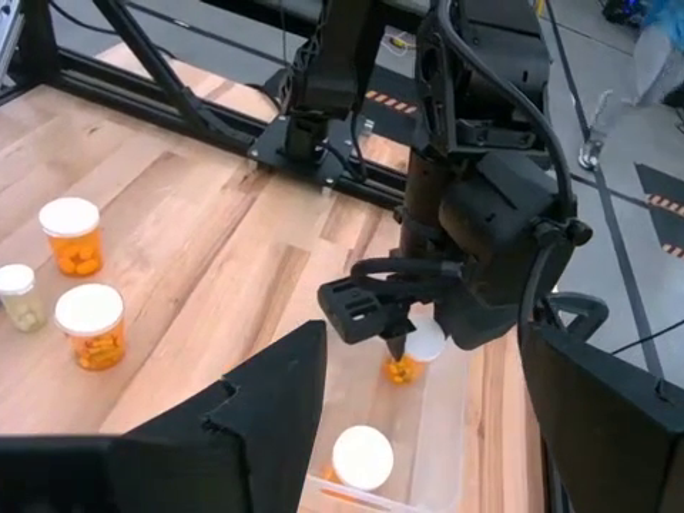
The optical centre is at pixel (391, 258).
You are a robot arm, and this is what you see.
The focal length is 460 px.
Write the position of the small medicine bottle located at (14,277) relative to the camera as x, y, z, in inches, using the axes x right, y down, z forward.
[-11.5, 0.5, 14.2]
